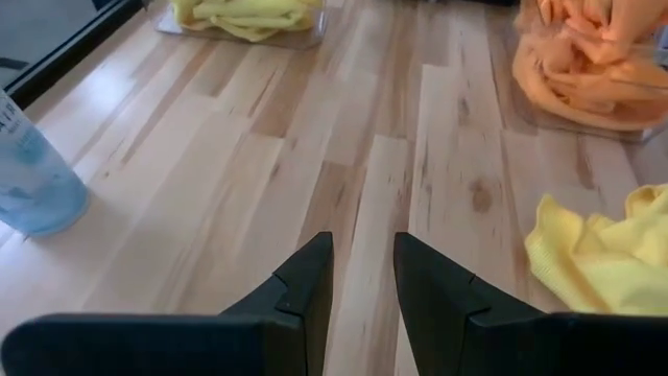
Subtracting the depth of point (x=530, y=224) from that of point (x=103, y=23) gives 133 mm.
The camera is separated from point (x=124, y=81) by 386 mm.
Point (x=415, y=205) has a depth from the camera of 306 mm.
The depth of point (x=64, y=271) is 253 mm.
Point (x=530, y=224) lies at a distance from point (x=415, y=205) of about 103 mm.
